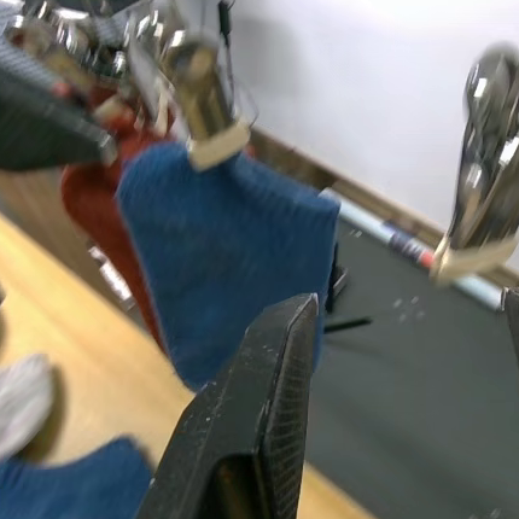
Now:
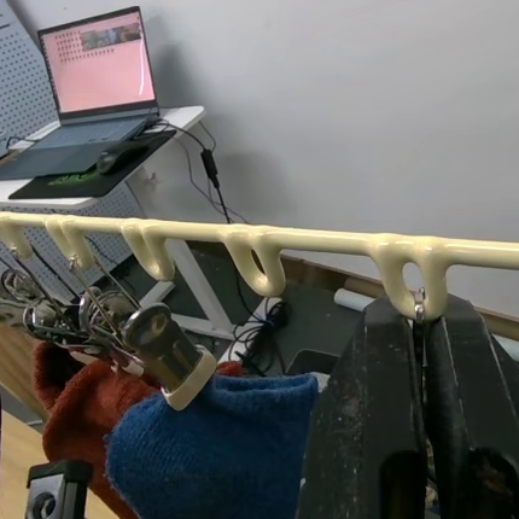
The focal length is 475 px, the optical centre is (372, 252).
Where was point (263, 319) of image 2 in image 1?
hidden
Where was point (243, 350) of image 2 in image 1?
hidden
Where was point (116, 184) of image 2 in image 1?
[121, 9]
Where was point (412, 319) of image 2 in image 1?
moved
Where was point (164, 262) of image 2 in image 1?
moved
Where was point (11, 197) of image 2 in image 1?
out of view
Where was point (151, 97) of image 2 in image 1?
out of view
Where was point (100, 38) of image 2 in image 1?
out of view
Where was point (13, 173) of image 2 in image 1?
out of view
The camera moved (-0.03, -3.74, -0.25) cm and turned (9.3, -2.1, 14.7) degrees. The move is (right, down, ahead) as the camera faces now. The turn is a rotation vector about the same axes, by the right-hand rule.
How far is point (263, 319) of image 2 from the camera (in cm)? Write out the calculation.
Match in image 1: hidden, so can't triangulate
Depth ≈ 124.3 cm
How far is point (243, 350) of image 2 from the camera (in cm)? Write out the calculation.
Match in image 1: hidden, so can't triangulate
Depth ≈ 118.3 cm
